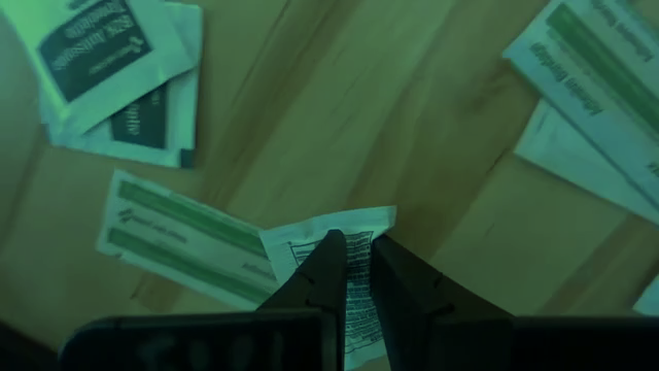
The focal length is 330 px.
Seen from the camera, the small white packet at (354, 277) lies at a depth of 0.111 m.
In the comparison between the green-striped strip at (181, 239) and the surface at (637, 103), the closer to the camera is the surface at (637, 103).
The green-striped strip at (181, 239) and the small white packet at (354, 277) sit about 0.067 m from each other.
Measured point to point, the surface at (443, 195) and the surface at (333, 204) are 0.037 m apart.
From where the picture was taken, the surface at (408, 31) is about 0.101 m away.
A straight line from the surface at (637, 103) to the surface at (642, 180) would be 0.024 m long.
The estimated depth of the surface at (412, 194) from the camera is 0.113 m.
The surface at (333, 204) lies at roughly 0.117 m from the camera.
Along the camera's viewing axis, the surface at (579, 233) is 0.110 m out.
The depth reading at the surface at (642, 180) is 0.104 m.
